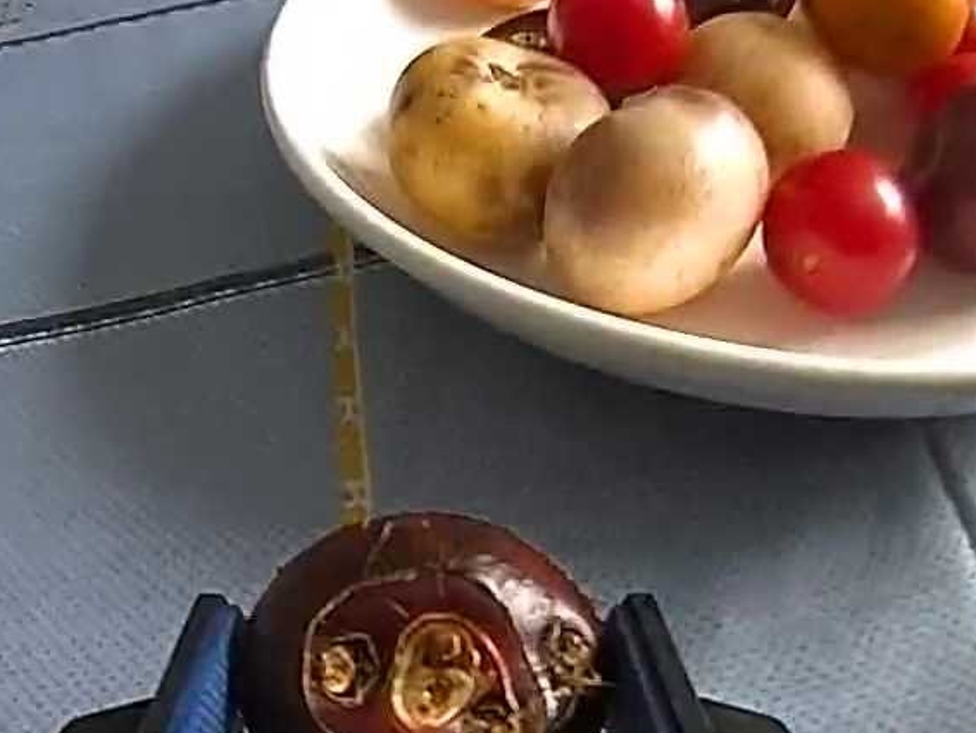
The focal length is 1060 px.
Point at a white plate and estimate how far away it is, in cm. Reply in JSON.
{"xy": [326, 49], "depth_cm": 25.5}
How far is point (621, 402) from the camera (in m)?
0.200
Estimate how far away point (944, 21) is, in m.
0.206
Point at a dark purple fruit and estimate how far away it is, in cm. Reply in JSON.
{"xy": [421, 663], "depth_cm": 10.7}
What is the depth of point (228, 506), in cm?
19.5
